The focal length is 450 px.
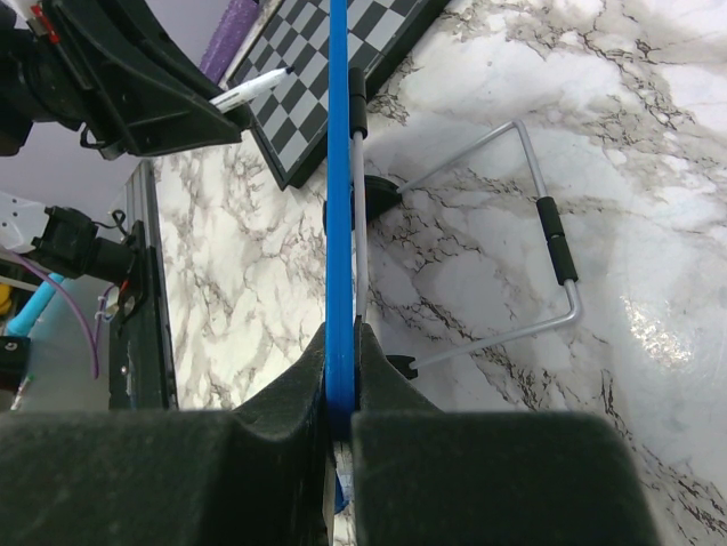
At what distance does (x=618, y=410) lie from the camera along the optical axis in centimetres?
21.0

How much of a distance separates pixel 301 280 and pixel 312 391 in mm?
326

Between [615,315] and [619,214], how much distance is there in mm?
57

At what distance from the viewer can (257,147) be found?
56.5 cm

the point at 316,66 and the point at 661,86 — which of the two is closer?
the point at 661,86

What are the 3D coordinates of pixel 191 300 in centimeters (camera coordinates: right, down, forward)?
(-21.2, 3.4, 55.1)

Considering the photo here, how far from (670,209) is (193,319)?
48.2 centimetres

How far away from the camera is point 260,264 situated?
1.536ft

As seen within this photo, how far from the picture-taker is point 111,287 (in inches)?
29.59

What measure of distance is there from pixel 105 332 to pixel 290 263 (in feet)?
1.503

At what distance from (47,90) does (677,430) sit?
16.67 inches

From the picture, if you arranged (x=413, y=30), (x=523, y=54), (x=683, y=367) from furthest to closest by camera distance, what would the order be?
(x=413, y=30) > (x=523, y=54) > (x=683, y=367)

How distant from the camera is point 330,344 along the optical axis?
0.097 m

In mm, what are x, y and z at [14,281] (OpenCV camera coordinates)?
(-1999, 49, 2548)

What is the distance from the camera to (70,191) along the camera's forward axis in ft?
2.954

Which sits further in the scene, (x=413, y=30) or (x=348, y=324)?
(x=413, y=30)

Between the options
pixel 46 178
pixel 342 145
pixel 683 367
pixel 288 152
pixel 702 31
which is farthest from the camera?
pixel 46 178

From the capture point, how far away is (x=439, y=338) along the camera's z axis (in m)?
0.289

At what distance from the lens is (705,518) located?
17.8 centimetres

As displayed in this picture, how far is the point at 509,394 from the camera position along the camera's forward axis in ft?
0.812

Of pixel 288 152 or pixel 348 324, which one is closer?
pixel 348 324

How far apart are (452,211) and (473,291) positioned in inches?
2.54

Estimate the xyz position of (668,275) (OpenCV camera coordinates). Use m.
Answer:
(0.148, 0.001, 0.215)
